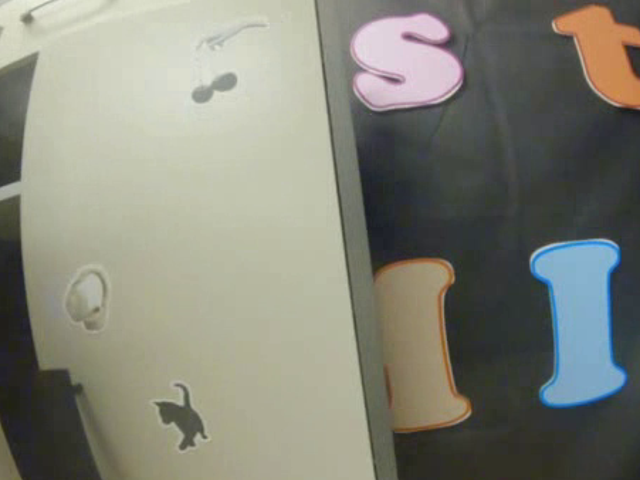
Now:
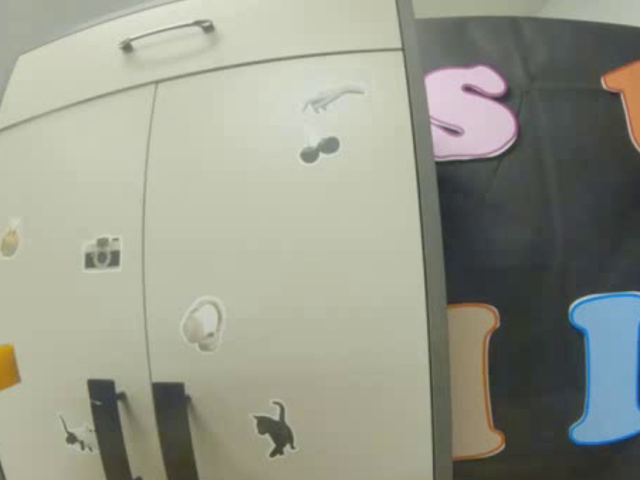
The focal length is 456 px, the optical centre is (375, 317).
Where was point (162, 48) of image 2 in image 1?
[62, 14]
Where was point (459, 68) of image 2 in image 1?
[398, 17]
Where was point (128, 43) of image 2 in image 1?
[28, 13]
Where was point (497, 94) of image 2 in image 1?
[440, 40]
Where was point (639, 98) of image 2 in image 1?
[594, 41]
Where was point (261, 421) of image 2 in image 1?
[164, 407]
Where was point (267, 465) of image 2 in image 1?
[177, 458]
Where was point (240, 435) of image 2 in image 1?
[141, 426]
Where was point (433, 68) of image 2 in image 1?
[371, 18]
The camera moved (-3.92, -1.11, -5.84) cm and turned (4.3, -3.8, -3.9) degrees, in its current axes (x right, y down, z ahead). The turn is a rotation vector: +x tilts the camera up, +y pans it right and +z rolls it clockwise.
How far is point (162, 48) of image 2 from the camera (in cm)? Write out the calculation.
In image 1: (62, 14)
Lens distortion: too large to triangulate
Depth by eye ~ 37.2 cm
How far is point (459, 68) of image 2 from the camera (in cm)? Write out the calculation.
In image 1: (398, 17)
Lens distortion: too large to triangulate
Depth by eye ~ 77.0 cm
